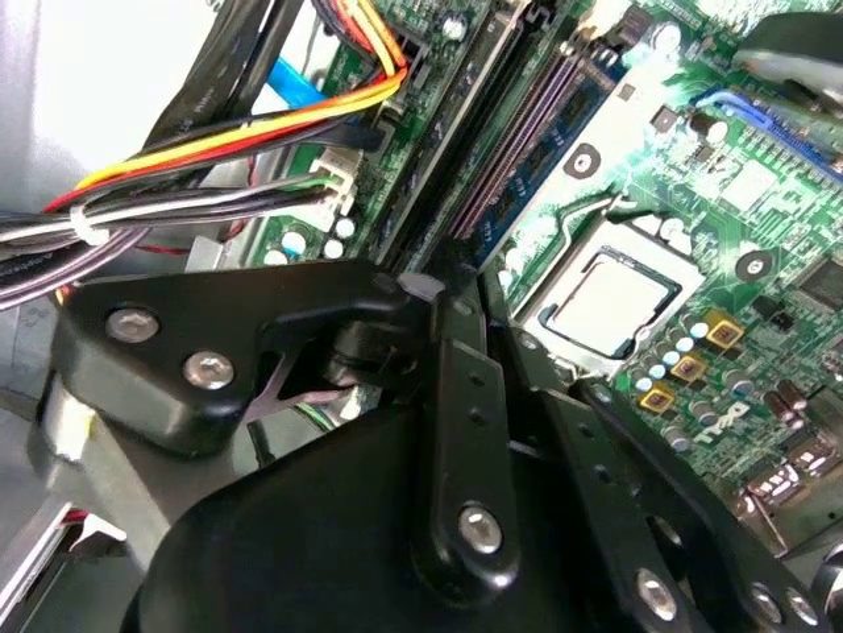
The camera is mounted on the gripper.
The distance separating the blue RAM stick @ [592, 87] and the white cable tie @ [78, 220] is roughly 13.3cm.
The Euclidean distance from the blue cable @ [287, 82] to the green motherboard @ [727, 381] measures 19.5cm.
